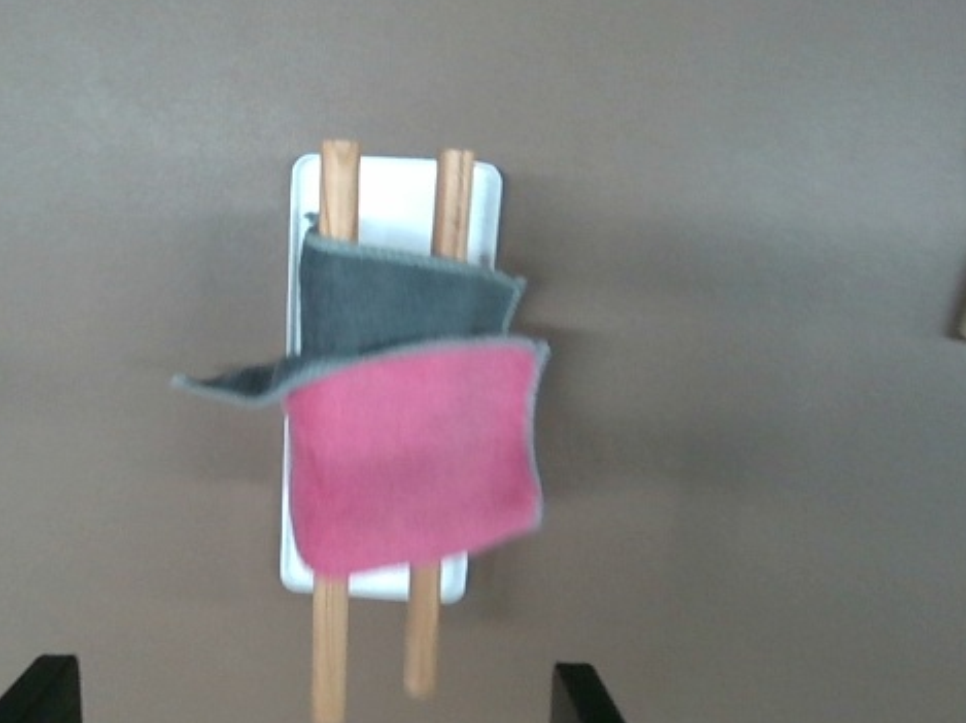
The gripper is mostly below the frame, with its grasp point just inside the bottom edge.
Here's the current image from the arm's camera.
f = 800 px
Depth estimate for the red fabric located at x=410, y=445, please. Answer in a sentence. The red fabric located at x=410, y=445 has a depth from the camera of 31.8 centimeters.
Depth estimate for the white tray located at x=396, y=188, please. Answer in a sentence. The white tray located at x=396, y=188 has a depth from the camera of 40.4 centimeters.
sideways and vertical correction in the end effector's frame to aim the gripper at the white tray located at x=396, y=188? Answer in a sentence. The sideways and vertical offset from the gripper's axis to the white tray located at x=396, y=188 is 2.4 centimeters to the right and 15.0 centimeters up.
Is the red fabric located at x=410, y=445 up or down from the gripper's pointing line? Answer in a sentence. To aim directly at the red fabric located at x=410, y=445, the end effector must shift, in its own frame, up.
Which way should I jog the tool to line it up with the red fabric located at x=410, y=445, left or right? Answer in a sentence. The red fabric located at x=410, y=445 is positioned to the gripper's right.
